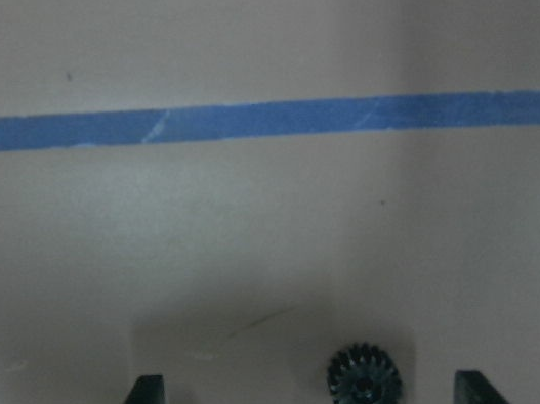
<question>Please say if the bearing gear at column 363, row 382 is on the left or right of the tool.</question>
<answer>Right</answer>
